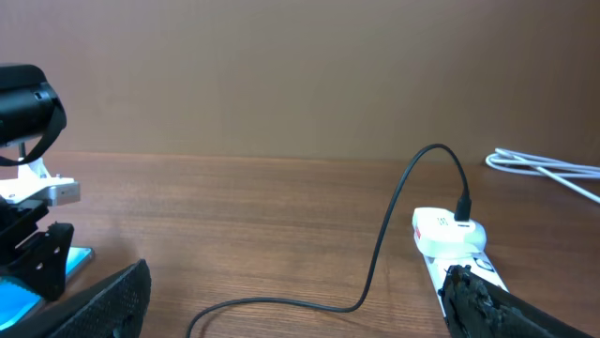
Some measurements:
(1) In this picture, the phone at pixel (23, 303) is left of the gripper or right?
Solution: left
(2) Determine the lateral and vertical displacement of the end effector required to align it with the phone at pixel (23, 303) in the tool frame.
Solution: Left 277 millimetres, then down 180 millimetres.
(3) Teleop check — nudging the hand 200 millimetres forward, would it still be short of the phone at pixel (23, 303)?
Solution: No.
